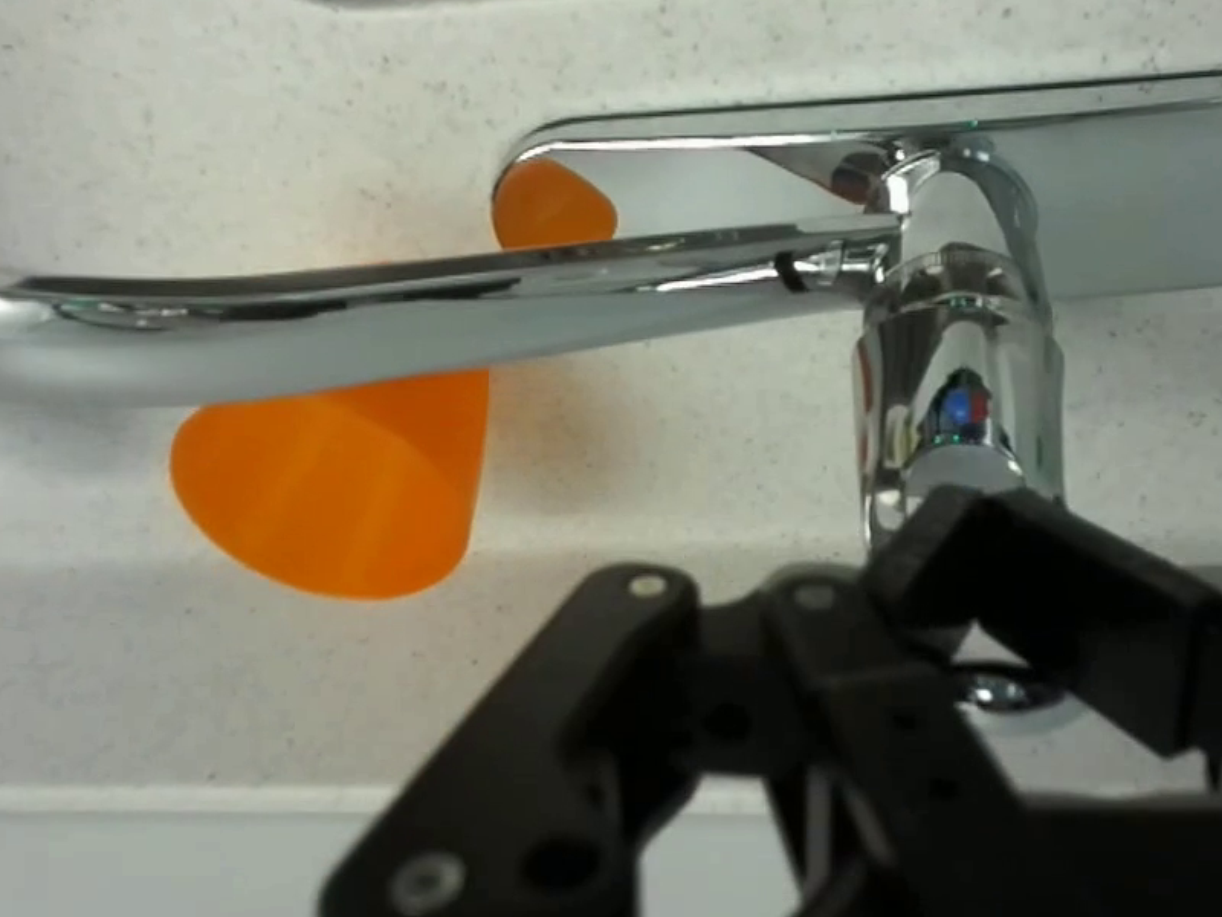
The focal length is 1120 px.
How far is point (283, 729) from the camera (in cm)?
48.2
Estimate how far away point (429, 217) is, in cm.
32.9
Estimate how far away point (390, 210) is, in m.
0.329
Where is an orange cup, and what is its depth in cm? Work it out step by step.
Location: (338, 491)
Endpoints: (189, 519), (480, 477)
Apparent size = sqrt((480 - 189)^2 + (519 - 477)^2) = 294 px
Real size: about 7.8 cm
Distance from the camera = focal length * real size / apparent size = 1120 * 7.8 / 294 = 29.7 cm
